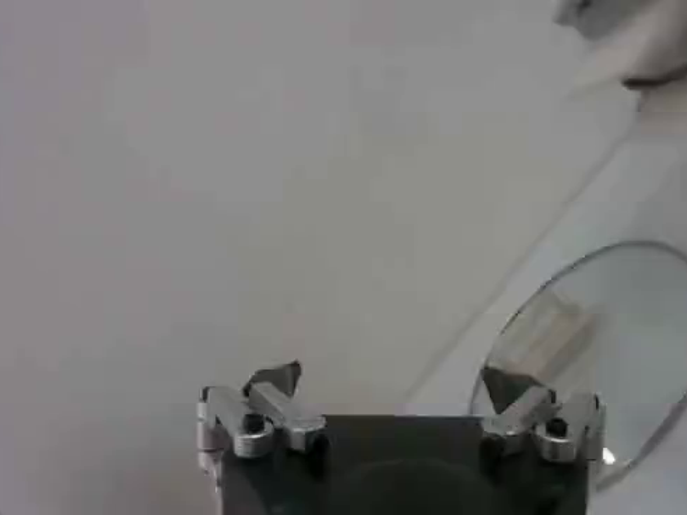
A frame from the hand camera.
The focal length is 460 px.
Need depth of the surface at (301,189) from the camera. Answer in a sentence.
Relative to the camera, the surface at (301,189) sits at a depth of 26 inches.
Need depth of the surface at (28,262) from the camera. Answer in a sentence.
Relative to the camera, the surface at (28,262) sits at a depth of 29 inches.
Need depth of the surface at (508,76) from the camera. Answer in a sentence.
Relative to the camera, the surface at (508,76) sits at a depth of 24 inches.
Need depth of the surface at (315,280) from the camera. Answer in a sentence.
Relative to the camera, the surface at (315,280) sits at a depth of 28 inches.
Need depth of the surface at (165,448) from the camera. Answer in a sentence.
Relative to the camera, the surface at (165,448) sits at a depth of 32 inches.
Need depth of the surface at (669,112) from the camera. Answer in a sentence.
Relative to the camera, the surface at (669,112) sits at a depth of 12 inches.
